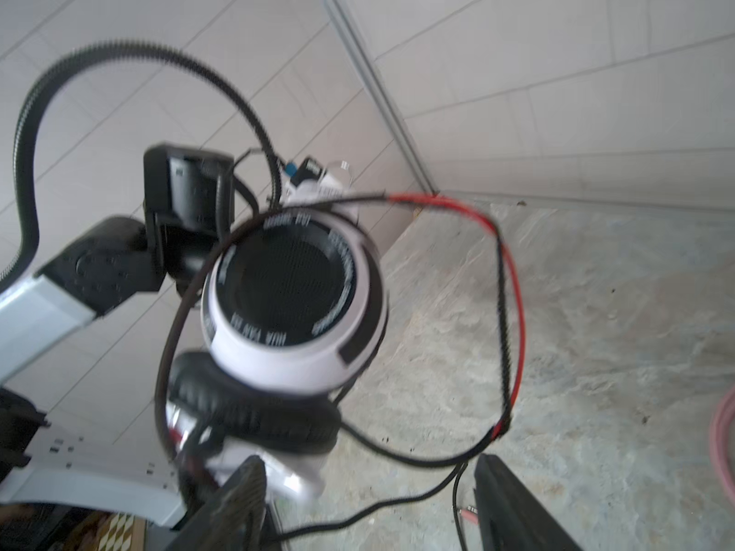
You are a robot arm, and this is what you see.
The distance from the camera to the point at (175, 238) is thirty centimetres.
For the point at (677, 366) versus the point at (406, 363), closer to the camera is the point at (677, 366).
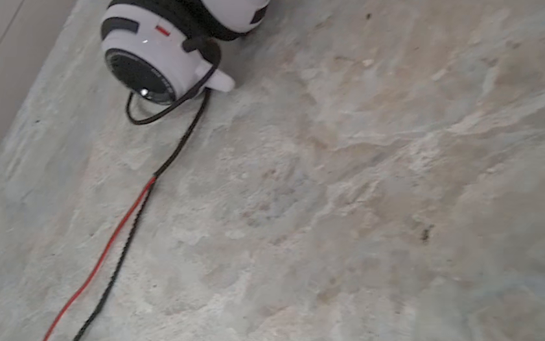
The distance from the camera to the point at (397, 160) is twenty-eight centimetres.
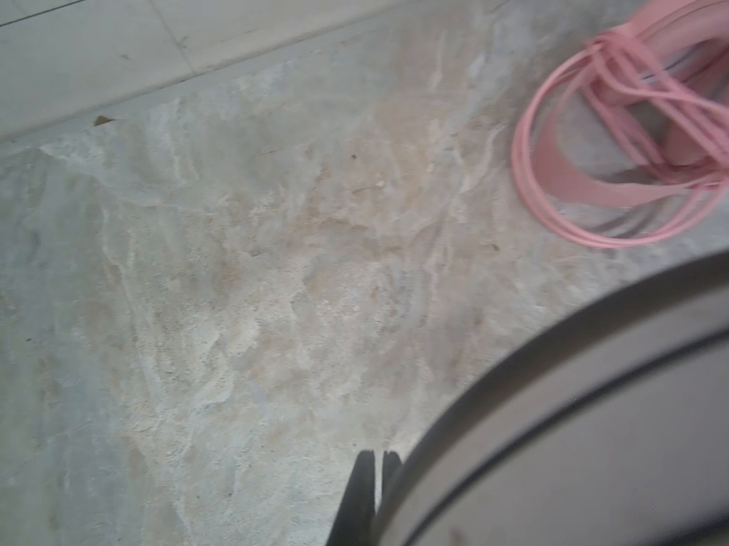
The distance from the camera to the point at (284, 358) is twenty-eight centimetres.
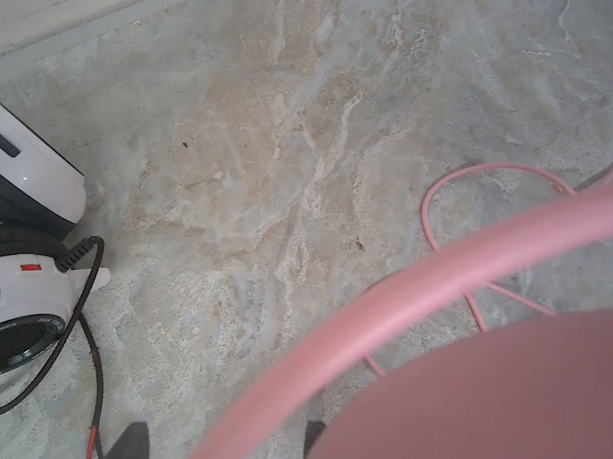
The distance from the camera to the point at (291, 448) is twenty-four centimetres.
